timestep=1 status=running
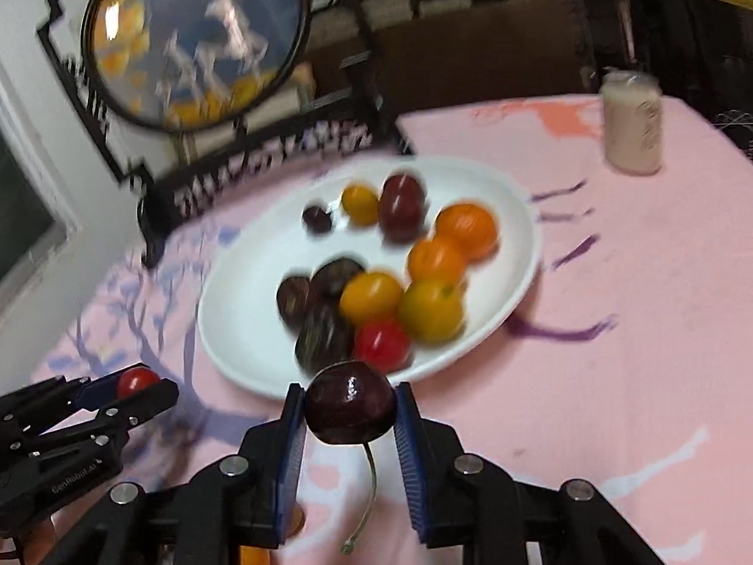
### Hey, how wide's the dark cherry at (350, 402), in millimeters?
30 mm

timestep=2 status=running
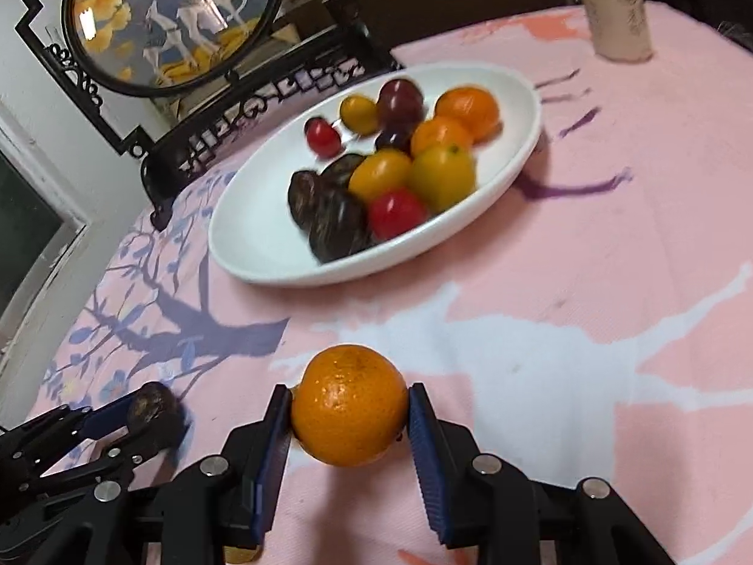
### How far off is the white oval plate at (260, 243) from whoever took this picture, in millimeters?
267 mm

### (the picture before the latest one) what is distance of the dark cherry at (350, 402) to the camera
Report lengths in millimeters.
113 mm

